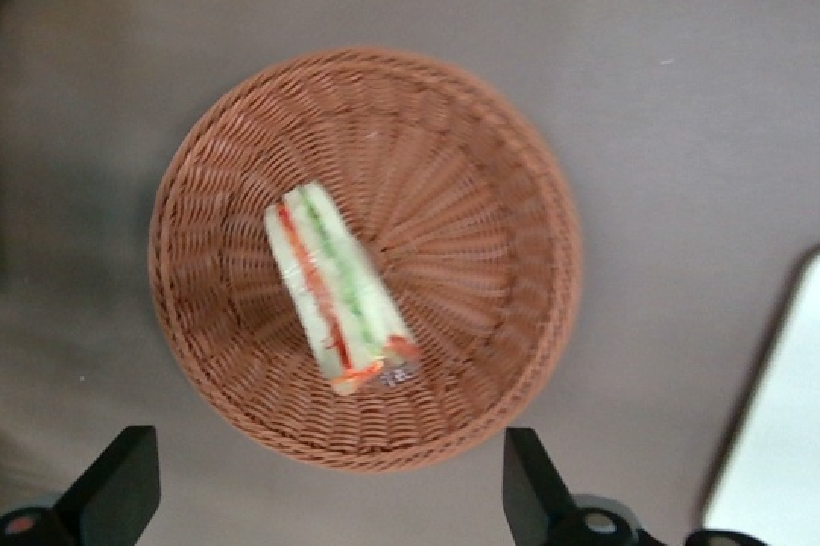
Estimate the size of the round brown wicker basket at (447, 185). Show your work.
Real size ≈ 29.1 cm
Edge pixels: (149, 259), (579, 259)
Size in pixels = 579 − 149 = 430 px
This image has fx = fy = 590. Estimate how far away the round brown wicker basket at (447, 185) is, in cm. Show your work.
Distance = focal length × real size ÷ size in pixels = 590 × 29.1 ÷ 430 = 39.9 cm
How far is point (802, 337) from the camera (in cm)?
43.1
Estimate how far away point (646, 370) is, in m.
0.45
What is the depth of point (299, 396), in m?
0.45
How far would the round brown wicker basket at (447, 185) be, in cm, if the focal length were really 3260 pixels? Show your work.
Distance = focal length × real size ÷ size in pixels = 3260 × 29.1 ÷ 430 = 220.6 cm
